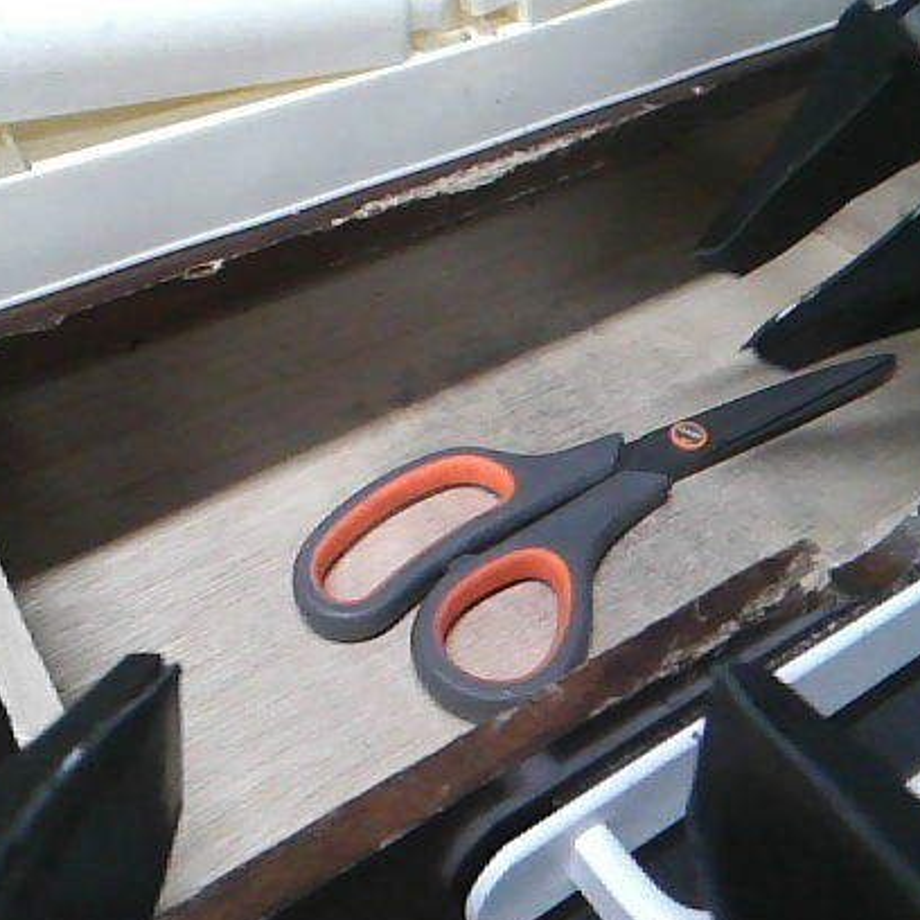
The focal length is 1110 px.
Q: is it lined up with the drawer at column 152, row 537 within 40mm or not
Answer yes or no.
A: No
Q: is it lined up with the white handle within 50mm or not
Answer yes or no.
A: No
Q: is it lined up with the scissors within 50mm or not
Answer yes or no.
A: No
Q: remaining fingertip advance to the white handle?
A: Roughly 50mm ahead of the tips.
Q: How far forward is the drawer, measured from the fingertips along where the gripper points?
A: 184mm.
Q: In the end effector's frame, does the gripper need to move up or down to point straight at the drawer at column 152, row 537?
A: The gripper should go down.
